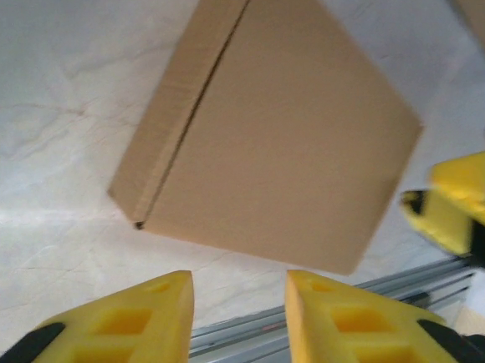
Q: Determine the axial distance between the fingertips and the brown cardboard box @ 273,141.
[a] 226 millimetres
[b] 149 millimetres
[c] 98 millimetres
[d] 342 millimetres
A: c
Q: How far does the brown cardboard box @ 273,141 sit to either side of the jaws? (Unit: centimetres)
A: right by 1.9 centimetres
